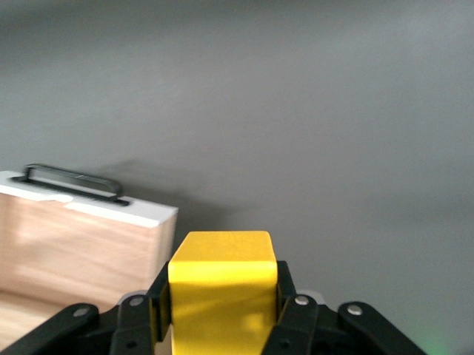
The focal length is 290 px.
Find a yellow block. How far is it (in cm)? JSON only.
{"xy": [223, 273], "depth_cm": 13.3}
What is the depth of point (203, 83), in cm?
52.4
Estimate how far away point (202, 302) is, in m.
0.13
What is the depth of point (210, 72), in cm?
51.7
